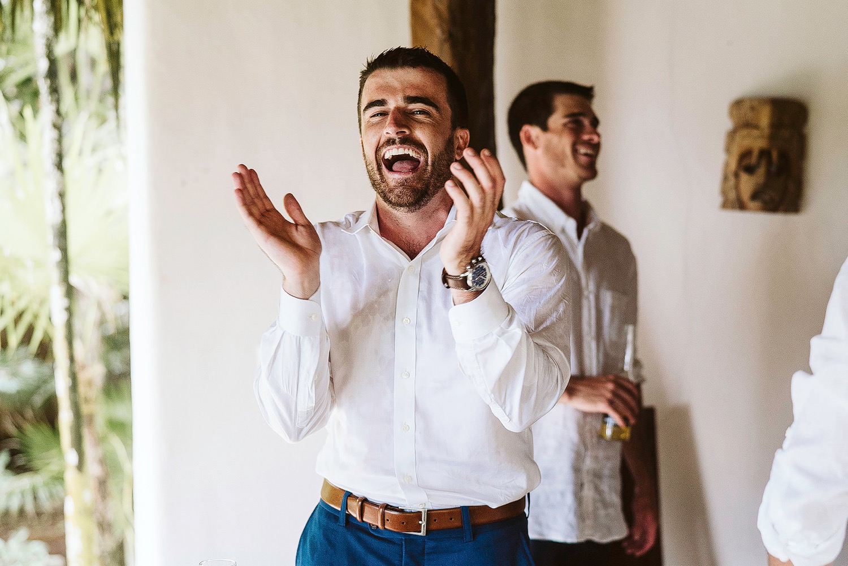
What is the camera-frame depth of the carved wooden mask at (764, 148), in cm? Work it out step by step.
Edge pixels: (764, 97), (764, 211)
Actual size parallel to the image plane ≈ 35.3 cm
Apparent size = 211 - 97 = 114 px
Focal length ≈ 730 px
Depth = focal length · actual size / apparent size = 730 · 35.3 / 114 = 226.0 cm
